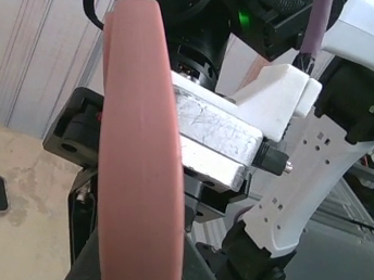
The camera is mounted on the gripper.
the spot at (285, 41) depth - 0.247 meters
the pink case at (135, 164) depth - 0.062 meters
the spot at (124, 143) depth - 0.063 meters
the spot at (127, 44) depth - 0.080 meters
